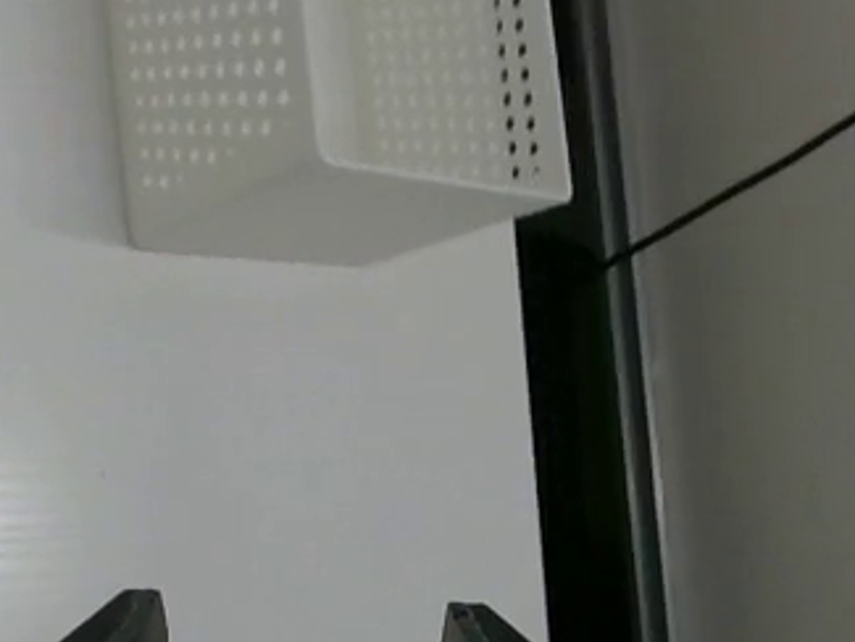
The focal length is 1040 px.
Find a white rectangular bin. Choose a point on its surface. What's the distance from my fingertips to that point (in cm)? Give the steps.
Where the fingertips would meet: at (294, 621), depth: about 14.9 cm
White rectangular bin: at (332, 9), depth: about 43.1 cm
Ahead = object depth - fingertip depth = 43.1 - 14.9 = 28.2 cm
Right of the fingertips: about 1.1 cm
Down from the fingertips: about -21.5 cm
Total distance = sqrt(ahead^2 + right^2 + down^2) = sqrt(28.2^2 + 1.1^2 + (-21.5)^2) = 35.5 cm
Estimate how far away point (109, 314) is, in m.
0.353
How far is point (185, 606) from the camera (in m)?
0.363
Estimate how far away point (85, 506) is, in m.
0.341
